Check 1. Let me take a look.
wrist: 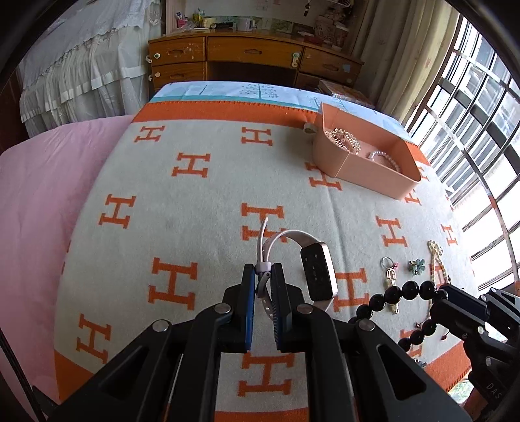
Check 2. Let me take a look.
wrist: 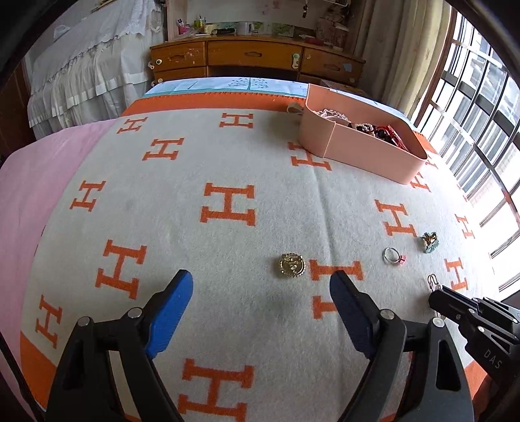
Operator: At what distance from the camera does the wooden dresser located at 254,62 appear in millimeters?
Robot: 798 millimetres.
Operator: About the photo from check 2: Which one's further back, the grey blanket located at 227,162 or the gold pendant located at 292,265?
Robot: The grey blanket.
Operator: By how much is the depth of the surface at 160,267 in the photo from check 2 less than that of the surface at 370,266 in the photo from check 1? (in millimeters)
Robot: 59 millimetres.
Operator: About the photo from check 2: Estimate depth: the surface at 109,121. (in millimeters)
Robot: 495 millimetres.
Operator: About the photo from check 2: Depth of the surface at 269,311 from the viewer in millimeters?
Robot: 123 millimetres.
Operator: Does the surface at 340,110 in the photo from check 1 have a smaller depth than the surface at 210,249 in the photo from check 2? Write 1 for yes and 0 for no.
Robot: 0
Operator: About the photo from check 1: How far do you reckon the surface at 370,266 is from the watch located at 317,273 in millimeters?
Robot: 106 millimetres.
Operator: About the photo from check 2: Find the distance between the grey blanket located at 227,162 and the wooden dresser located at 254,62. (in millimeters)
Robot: 967 millimetres.
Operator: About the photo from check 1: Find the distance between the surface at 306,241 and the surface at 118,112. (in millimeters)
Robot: 1371 millimetres.
